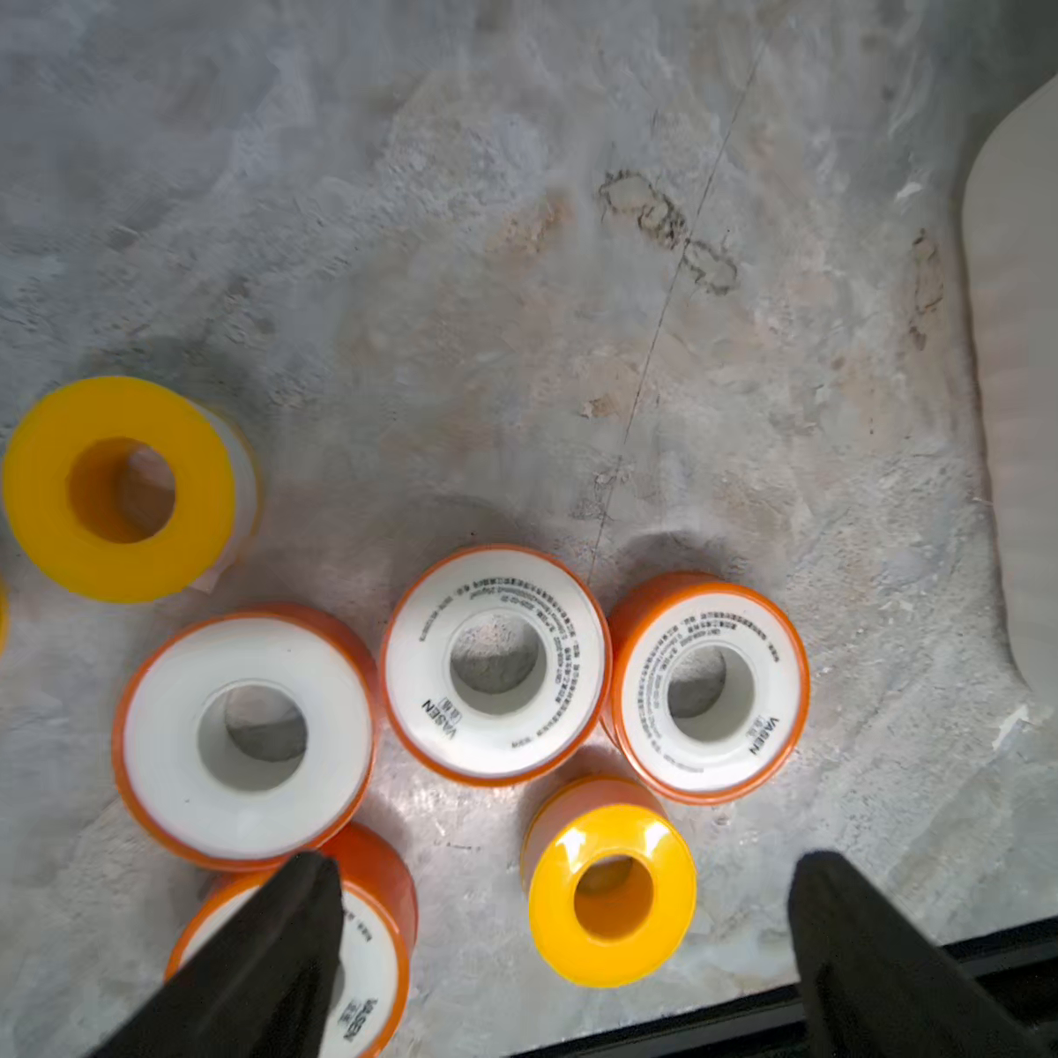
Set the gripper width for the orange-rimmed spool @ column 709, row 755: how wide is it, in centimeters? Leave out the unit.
7.1
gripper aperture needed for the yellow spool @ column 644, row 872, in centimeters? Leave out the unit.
5.9
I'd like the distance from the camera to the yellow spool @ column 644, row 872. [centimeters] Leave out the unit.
21.3
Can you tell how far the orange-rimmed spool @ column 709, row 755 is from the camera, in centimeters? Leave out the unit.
20.7
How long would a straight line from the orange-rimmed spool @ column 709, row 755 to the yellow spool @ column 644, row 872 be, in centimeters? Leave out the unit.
4.8
